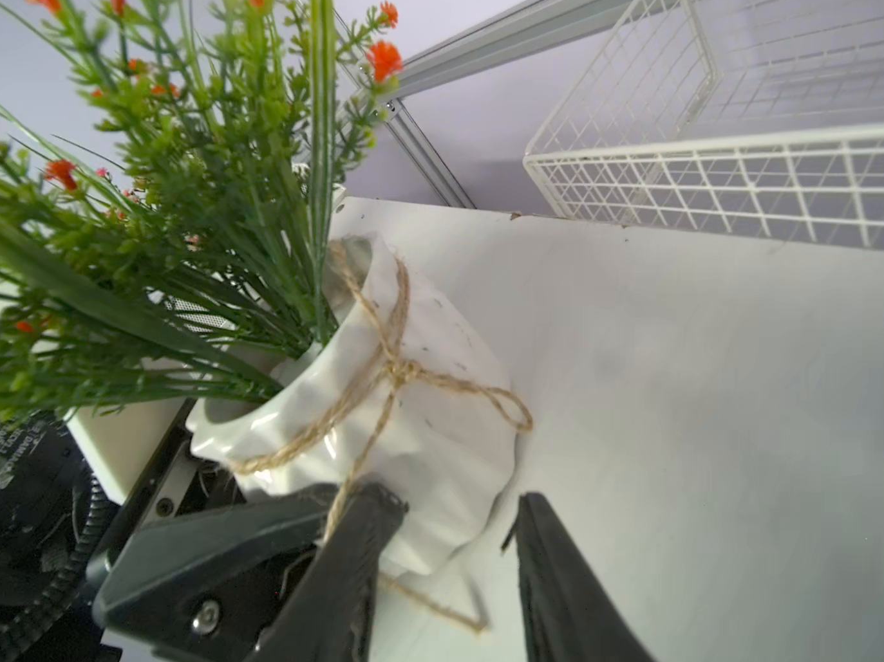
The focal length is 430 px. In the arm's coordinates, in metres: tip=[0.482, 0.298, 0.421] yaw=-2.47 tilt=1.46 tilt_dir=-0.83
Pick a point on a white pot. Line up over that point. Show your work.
White pot: pixel (443, 453)
Where the gripper would land: (552, 610)
Offset right in the image ≈ -0.011 m
Offset up in the image ≈ 0.028 m
Image right, in the arm's axes = (cos(yaw), sin(yaw)) = (cos(-2.47), sin(-2.47)) = (-0.783, -0.622)
Image up, in the arm's axes = (-sin(yaw), cos(yaw)) = (0.622, -0.783)
Move = offset right · image right + offset up · image up = -0.011 · (-0.783, -0.622) + 0.028 · (0.622, -0.783) = (0.026, -0.015) m
Target = tip + move = (0.482, 0.298) + (0.026, -0.015) = (0.508, 0.283) m
Distance to move = √(0.026² + (-0.015)²) = 0.030 m
Lined up before the move (within 0.02 m)? 0.030 ≥ 0.02, so no
